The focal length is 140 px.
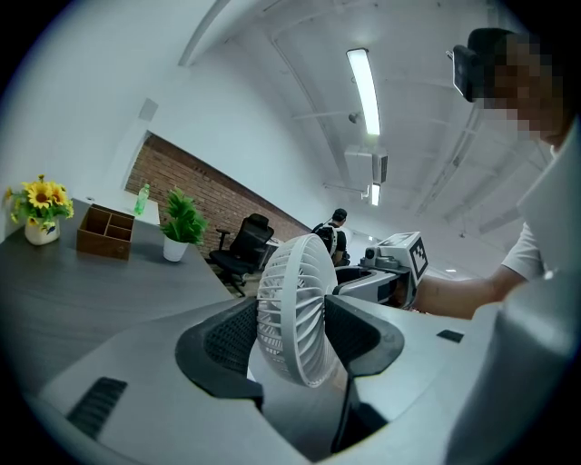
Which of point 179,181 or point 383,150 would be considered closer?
point 179,181

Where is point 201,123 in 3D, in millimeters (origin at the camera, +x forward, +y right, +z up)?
(1310, -1157, 1405)

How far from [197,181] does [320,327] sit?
219.1 centimetres

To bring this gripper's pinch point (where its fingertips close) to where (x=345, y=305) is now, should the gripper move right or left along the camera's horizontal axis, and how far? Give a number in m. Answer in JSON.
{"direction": "right", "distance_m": 0.025}

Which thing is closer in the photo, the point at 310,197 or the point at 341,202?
the point at 310,197

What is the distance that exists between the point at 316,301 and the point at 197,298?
1.528 ft

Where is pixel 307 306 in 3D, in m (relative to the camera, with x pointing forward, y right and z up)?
(0.093, 0.012, -0.054)

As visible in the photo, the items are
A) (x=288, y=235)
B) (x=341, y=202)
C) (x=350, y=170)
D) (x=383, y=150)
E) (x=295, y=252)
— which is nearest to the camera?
(x=295, y=252)

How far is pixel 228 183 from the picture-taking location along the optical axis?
2008 millimetres

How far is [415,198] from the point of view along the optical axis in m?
3.158

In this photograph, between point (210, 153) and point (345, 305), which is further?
point (210, 153)

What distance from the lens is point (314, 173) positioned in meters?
3.597

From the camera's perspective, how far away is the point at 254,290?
7.207 ft

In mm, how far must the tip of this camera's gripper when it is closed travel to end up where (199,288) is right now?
497

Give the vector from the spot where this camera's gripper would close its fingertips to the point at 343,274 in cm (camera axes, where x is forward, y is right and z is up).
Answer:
(11.6, 8.3, -1.9)

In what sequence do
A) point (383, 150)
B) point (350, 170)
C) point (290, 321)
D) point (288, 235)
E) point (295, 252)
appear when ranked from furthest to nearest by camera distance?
1. point (288, 235)
2. point (350, 170)
3. point (383, 150)
4. point (295, 252)
5. point (290, 321)

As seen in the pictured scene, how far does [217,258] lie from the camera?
5.070 ft

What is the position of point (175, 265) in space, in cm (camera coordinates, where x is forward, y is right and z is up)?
(46.7, -47.9, -13.6)

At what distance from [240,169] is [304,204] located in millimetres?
2104

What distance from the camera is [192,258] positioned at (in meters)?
0.594

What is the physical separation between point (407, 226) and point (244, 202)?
5018mm

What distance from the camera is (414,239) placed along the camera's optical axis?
0.536 feet

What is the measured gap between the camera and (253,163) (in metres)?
2.158

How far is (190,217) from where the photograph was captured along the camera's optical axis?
18.43 inches

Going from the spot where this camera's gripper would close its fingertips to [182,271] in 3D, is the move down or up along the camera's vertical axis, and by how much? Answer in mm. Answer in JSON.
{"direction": "down", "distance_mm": 101}

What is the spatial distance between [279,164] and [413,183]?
3.386m

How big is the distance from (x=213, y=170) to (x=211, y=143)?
0.387 m
